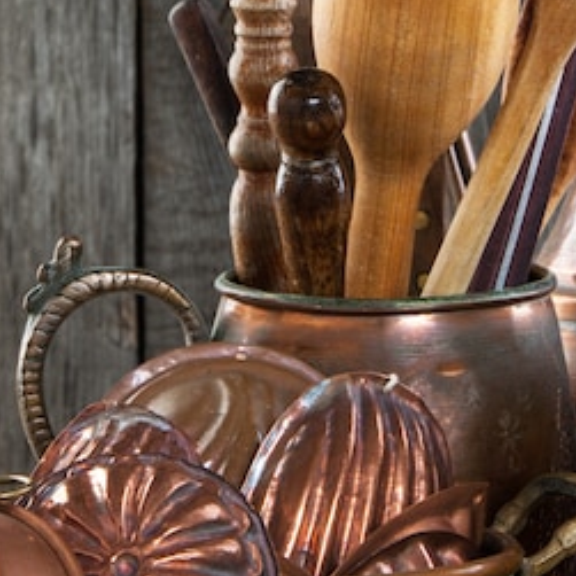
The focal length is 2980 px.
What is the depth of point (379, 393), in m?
1.039
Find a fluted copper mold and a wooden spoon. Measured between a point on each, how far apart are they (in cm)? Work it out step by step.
Fluted copper mold: pixel (154, 528), depth ≈ 98.7 cm
Wooden spoon: pixel (409, 47), depth ≈ 114.9 cm
Difference in the image plane ≈ 18.1 cm
Depth difference = 114.9 - 98.7 = 16.2 cm
Distance = √(difference in the image plane² + depth difference²) = √(18.1² + 16.2²) = 24.3 cm
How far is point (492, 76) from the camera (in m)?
1.151
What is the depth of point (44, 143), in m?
1.519
